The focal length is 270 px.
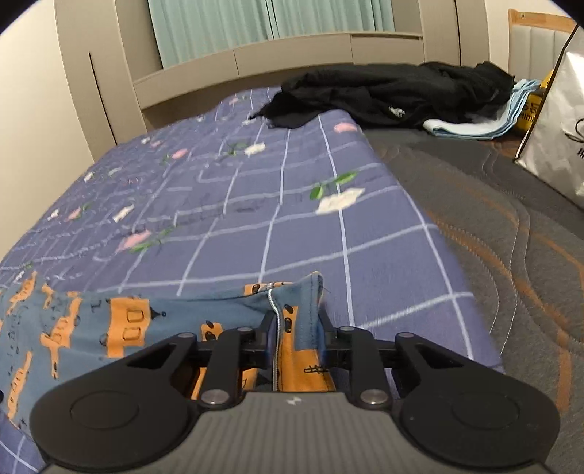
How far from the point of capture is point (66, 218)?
463 mm

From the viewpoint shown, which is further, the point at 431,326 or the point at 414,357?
the point at 431,326

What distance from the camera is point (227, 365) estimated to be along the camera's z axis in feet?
0.23

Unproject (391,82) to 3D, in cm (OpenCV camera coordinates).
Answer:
(25.5, -45.8, 58.4)

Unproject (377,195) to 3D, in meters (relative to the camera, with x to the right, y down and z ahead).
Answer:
(0.082, -0.059, 0.260)

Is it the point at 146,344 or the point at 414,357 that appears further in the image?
the point at 146,344

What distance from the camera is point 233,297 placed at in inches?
7.36

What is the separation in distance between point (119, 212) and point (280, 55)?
1.40m

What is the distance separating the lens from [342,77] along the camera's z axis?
2.109 feet

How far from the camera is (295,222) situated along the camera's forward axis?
26.6cm

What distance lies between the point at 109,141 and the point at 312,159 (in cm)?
188.4

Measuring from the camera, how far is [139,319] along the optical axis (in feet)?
0.60

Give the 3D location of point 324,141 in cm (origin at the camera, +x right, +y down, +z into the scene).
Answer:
(4.6, -17.8, 40.0)

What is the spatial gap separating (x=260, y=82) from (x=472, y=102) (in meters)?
1.32

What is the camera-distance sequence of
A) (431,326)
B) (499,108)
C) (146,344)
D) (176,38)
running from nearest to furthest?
(431,326) < (146,344) < (499,108) < (176,38)

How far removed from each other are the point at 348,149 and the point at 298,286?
259mm

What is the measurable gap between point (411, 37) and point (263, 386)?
1.89 metres

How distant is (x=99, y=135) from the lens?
1.44m

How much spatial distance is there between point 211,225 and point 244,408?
26.0 cm

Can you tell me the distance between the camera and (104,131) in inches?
56.33

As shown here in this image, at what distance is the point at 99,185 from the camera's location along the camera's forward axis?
1.929 feet

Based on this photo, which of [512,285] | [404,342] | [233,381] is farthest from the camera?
[512,285]

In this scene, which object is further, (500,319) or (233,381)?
(500,319)
